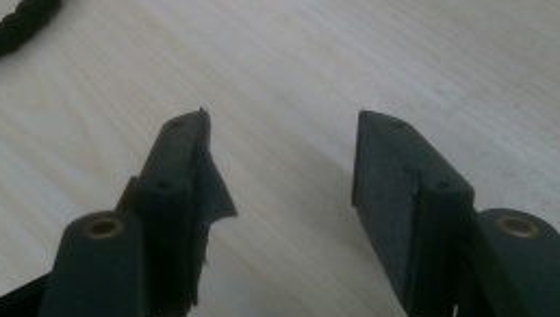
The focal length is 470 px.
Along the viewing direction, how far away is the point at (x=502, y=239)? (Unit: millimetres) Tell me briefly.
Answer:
The range from the camera to the point at (x=502, y=239) is 70 millimetres.
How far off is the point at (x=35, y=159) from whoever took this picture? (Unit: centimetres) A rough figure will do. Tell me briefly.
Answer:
The camera sees the point at (x=35, y=159) at a depth of 15 centimetres.
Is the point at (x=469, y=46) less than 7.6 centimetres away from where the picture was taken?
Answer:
No.
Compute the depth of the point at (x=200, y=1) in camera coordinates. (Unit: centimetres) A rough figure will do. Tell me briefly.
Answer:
Relative to the camera, the point at (x=200, y=1) sits at a depth of 15 centimetres.
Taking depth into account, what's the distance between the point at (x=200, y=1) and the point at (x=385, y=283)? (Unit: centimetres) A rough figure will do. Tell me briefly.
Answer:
Taking depth into account, the point at (x=200, y=1) and the point at (x=385, y=283) are 10 centimetres apart.
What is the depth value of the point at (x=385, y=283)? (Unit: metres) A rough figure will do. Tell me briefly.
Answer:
The distance from the camera to the point at (x=385, y=283) is 0.13 metres.
